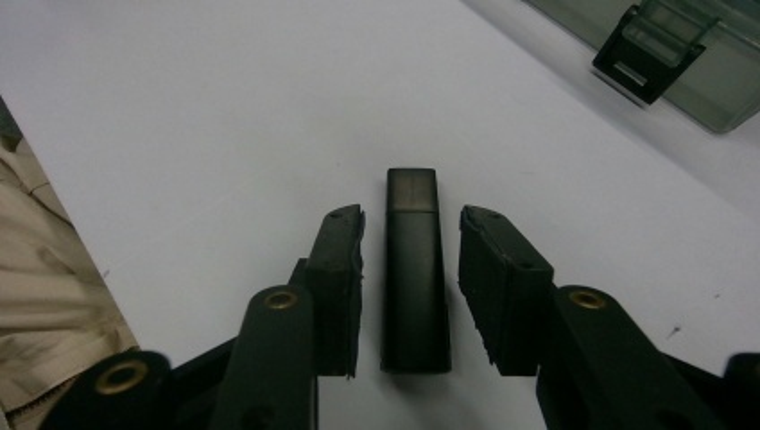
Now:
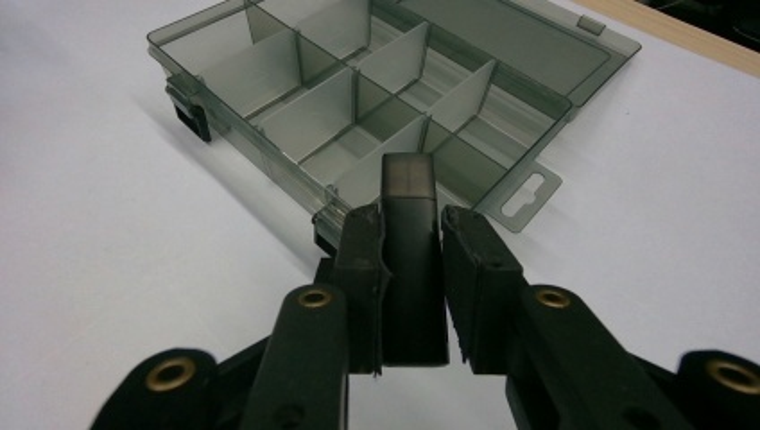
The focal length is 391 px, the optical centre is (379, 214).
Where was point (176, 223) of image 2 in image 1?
[409, 33]
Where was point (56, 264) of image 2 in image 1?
[282, 63]
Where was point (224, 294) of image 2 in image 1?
[483, 112]
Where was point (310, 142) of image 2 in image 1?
out of view
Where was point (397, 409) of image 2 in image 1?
[726, 262]
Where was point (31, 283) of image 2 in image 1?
[259, 80]
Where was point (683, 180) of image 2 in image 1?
out of view
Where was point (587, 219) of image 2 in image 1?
out of view
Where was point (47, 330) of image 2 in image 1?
[286, 128]
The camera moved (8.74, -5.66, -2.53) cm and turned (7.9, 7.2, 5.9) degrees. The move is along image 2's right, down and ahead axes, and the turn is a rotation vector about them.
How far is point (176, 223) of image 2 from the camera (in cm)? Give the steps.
Match in image 1: (409, 33)
Lens distortion: small
Without the rotation = (409, 33) rotated by (-7.9, -7.2, -5.9) degrees = (344, 95)
Parallax in x = 344 - 176 = 168 px
Pixels from centre = 344 - 379 = -35 px
Depth = (focal length * move right - pixels from centre * move ahead) / parallax = (391 * 8.74 - (-35) * (-2.53)) / 168 = (3417.34 - 88.55) / 168 = 3328.79 / 168 = 19.8 cm
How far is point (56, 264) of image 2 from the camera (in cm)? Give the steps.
Match in image 1: (282, 63)
Lens distortion: small
Without the rotation = (282, 63) rotated by (-7.9, -7.2, -5.9) degrees = (221, 130)
Parallax in x = 221 - 56 = 165 px
Pixels from centre = 221 - 379 = -158 px
Depth = (focal length * move right - pixels from centre * move ahead) / parallax = (391 * 8.74 - (-158) * (-2.53)) / 165 = (3417.34 - 399.74) / 165 = 3017.6 / 165 = 18.3 cm
